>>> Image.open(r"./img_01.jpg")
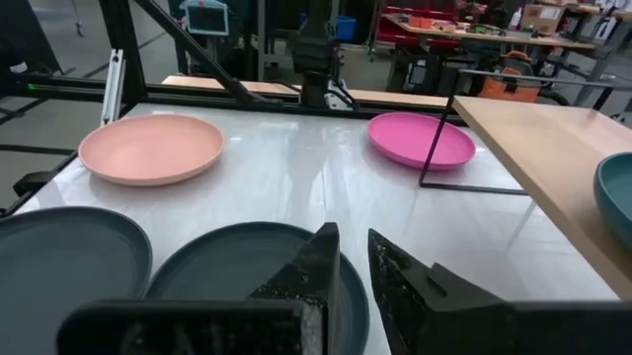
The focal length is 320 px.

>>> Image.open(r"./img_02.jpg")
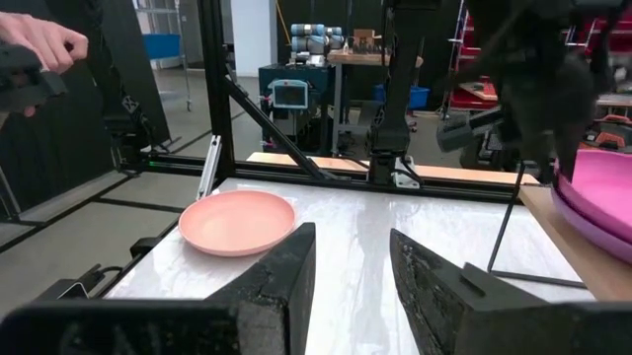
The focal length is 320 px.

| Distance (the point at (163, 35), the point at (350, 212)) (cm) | 373.2 |
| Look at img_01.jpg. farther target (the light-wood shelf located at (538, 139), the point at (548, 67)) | point at (548, 67) |
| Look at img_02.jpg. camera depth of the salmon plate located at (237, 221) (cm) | 57.9 |
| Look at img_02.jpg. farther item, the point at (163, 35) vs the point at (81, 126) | point at (163, 35) |
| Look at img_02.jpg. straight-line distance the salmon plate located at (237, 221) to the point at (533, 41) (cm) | 49.2 |
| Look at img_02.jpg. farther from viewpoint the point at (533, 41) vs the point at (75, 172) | point at (75, 172) |
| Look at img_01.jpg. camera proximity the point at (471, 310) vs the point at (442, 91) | point at (471, 310) |
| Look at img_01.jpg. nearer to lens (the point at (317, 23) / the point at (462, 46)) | point at (317, 23) |
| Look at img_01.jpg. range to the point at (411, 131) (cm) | 63.9 |
